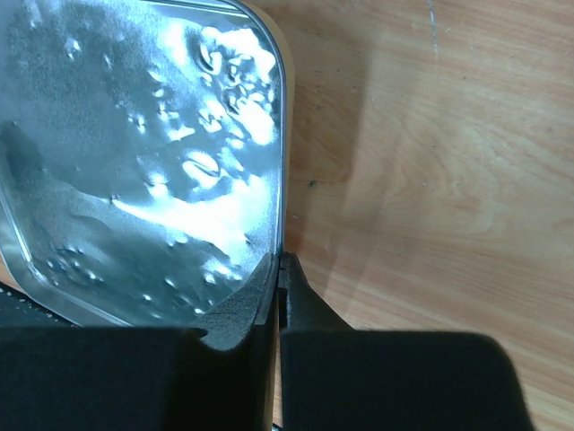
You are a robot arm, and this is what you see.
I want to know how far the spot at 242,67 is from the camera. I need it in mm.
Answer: 141
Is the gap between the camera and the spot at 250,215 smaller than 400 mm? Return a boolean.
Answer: true
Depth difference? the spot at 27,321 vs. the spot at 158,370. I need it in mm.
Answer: 251
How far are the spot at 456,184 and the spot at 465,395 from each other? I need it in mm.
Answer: 127
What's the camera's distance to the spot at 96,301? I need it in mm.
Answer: 241
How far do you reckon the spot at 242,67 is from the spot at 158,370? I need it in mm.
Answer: 127
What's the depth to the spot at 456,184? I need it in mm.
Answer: 144
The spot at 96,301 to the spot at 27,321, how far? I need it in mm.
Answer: 86
